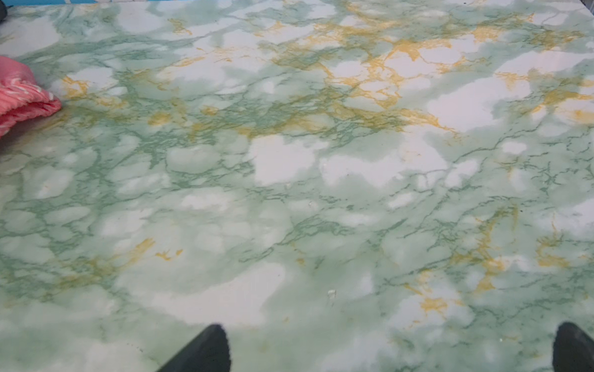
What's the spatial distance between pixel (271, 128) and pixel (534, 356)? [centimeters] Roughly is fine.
About 20 cm

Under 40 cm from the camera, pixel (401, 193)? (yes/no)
Yes

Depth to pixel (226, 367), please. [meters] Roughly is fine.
About 0.11 m

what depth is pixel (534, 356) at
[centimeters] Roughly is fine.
About 14 cm

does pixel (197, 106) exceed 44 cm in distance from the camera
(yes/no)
No

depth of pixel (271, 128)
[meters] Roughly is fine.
About 0.25 m

